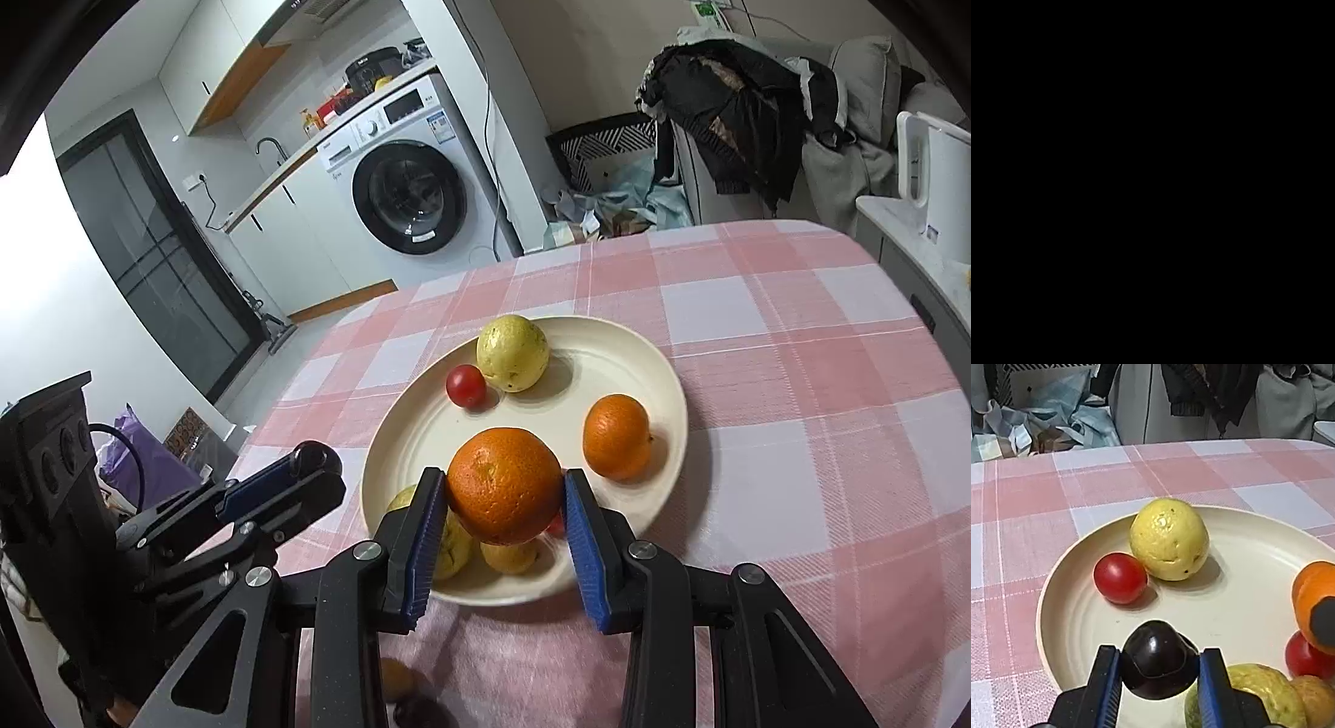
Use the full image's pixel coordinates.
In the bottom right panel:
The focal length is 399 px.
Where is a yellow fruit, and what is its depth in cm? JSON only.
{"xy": [1168, 538], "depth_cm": 22.4}
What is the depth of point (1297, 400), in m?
1.065
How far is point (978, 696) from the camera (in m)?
0.177
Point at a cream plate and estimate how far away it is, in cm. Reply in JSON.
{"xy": [1233, 603], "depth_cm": 23.9}
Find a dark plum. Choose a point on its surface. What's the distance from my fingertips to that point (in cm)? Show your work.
Where the fingertips would meet: pixel (1157, 658), depth ~ 13.1 cm
Dark plum: pixel (1159, 667), depth ~ 10.7 cm
Forward = object depth - fingertip depth = 10.7 - 13.1 = -2.4 cm
Right of the fingertips ~ 0.1 cm
Down from the fingertips ~ -0.4 cm
Total distance = sqrt(forward**2 + right**2 + down**2) = sqrt((-2.4)**2 + 0.1**2 + (-0.4)**2) = 2.4 cm
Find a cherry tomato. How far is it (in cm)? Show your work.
Position in the image: (1119, 577)
Edges: (1103, 555), (1139, 603)
Size in the image = sqrt((1139 - 1103)**2 + (603 - 555)**2) = 60 px
True size ~ 3.4 cm
Depth = focal length * true size / size in the image = 399 * 3.4 / 60 = 22.6 cm
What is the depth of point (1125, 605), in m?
0.231
